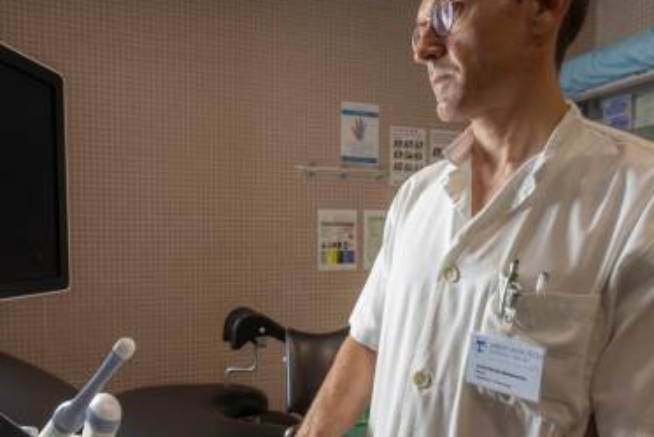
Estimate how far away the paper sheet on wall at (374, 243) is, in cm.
260.9
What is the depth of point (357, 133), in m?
2.584
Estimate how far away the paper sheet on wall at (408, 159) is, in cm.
266.8
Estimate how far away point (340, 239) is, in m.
2.549
